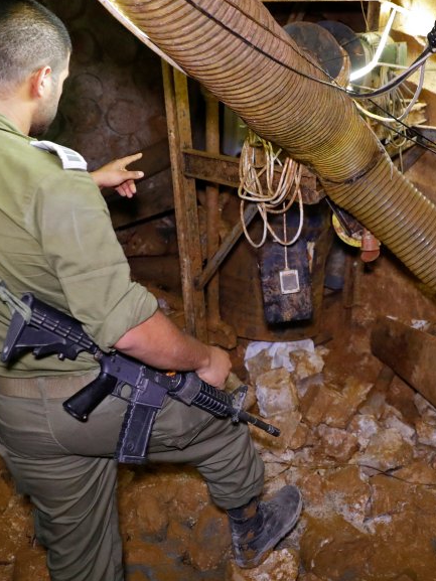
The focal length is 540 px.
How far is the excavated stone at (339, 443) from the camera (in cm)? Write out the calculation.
Opposite edges: (315, 433), (358, 447)
Physical size: about 32.9 cm
Size in the image = sqrt((358 - 315)^2 + (447 - 433)^2) = 45 px
Distance from the camera = focal length * physical size / size in the image = 540 * 32.9 / 45 = 394.8 cm
